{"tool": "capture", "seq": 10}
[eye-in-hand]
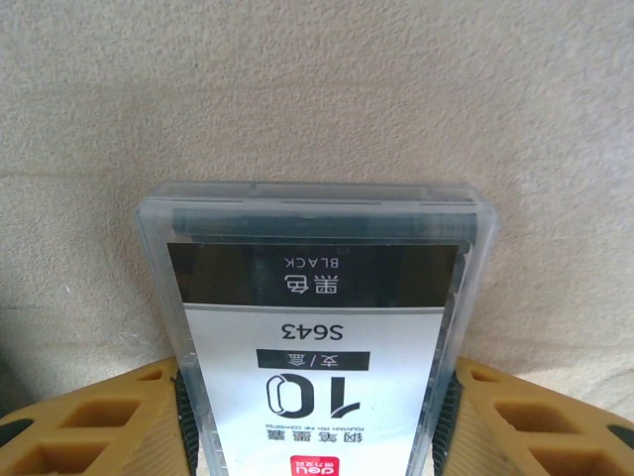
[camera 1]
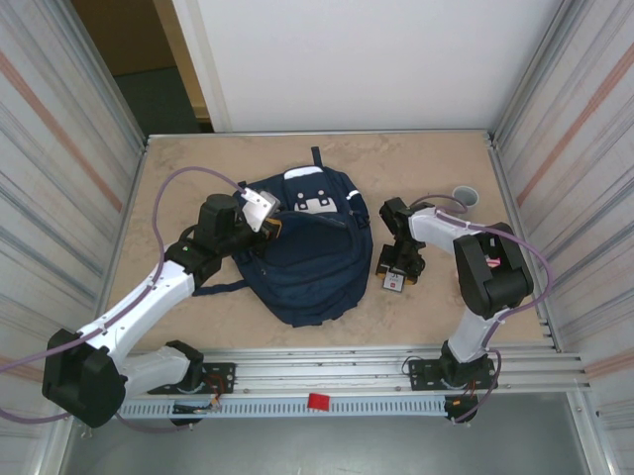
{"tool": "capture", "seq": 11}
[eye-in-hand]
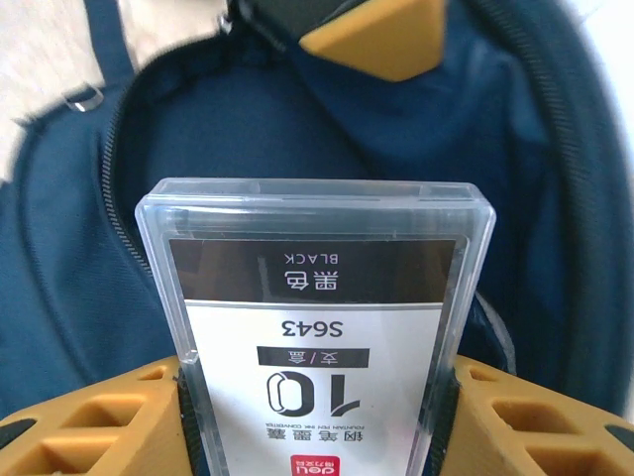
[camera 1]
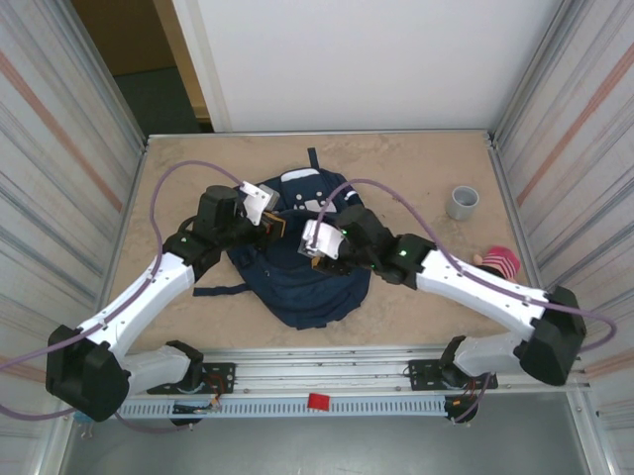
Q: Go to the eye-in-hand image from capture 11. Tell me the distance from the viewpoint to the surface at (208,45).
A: I'd estimate 15.8 cm.
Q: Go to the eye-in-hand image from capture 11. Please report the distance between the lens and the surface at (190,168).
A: Depth: 16.8 cm.
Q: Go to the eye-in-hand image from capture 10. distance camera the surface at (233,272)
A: Estimated at 6.3 cm.
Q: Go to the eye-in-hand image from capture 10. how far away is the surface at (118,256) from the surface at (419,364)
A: Approximately 6.1 cm.
